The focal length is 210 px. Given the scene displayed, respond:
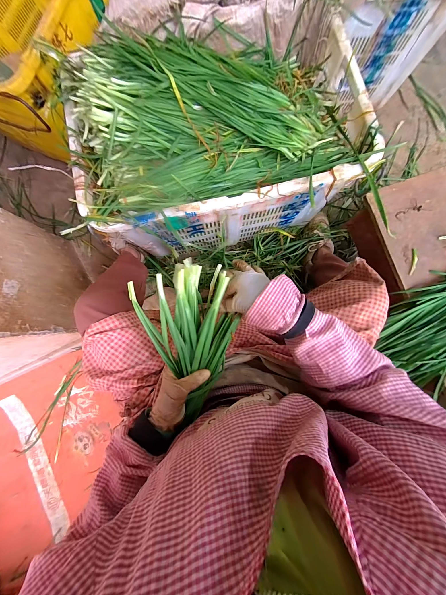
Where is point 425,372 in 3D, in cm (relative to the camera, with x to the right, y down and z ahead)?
(48.9, 18.2, 51.2)

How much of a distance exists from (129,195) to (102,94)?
18.3 cm

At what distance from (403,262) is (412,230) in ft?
0.273

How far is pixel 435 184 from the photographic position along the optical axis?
0.541 m

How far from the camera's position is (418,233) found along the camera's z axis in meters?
0.531

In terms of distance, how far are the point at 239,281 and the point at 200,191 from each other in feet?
0.936

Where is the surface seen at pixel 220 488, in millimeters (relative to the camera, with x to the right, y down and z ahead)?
(-2, 156, 174)

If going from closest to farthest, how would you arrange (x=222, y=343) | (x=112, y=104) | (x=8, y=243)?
(x=222, y=343)
(x=112, y=104)
(x=8, y=243)

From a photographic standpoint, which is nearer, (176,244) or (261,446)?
(261,446)

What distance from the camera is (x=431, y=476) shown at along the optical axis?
0.601 feet

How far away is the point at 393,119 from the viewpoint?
0.838 m

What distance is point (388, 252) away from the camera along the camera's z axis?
538mm

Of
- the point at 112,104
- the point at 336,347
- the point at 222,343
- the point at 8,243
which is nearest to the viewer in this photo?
the point at 336,347

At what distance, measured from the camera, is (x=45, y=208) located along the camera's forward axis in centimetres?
87.1

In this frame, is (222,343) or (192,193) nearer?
(222,343)

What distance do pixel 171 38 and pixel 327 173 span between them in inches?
19.87

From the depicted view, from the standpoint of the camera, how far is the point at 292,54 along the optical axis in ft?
1.935

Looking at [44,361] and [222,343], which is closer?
[222,343]

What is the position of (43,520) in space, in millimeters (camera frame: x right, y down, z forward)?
(-664, 823, 785)

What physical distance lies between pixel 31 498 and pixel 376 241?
57.17 inches

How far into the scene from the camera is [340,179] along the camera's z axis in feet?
1.500

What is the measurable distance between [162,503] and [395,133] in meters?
1.279

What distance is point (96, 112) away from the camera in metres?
0.415
